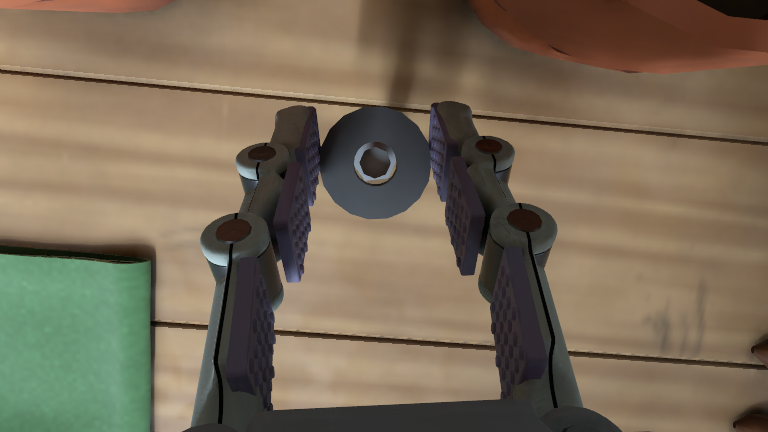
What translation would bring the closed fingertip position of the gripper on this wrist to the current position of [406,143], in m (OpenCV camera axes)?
(0.011, -0.008, 0.012)

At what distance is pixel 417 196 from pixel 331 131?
3.8cm

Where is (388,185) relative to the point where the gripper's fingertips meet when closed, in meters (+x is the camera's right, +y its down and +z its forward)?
(0.004, 0.007, 0.014)

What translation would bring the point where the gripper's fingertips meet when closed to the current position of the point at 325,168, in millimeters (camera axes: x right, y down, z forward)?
(-18, 1, 12)

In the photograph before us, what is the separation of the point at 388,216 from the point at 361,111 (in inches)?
1.50

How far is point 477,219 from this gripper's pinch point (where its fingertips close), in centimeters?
4.9

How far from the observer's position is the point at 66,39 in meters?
0.198

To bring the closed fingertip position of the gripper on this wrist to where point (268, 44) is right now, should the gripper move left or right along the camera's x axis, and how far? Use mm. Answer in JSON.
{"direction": "left", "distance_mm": 52}

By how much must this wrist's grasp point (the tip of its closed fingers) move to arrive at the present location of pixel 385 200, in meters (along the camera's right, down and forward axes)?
(0.003, 0.012, 0.015)

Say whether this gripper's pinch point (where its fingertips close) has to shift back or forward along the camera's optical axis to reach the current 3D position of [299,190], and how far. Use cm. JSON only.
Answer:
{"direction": "back", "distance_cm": 2.4}

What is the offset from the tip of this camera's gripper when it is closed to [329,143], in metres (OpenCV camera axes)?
(-0.016, -0.007, 0.011)

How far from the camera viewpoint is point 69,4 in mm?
141

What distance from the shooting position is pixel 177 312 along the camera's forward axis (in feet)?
0.725

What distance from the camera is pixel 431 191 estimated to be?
0.704 feet

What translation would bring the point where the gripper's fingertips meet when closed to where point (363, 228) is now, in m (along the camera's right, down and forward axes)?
(-0.008, 0.024, 0.078)

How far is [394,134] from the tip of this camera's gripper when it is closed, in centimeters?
1.7

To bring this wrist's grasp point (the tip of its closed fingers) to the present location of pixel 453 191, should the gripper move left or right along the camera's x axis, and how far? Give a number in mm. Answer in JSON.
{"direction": "right", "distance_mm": 21}

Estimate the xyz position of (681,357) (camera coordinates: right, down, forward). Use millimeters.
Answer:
(163, 77, 234)

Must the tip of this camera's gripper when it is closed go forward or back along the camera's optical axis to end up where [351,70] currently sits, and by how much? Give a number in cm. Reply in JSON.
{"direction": "forward", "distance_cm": 6.5}

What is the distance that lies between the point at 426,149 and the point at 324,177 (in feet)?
0.123
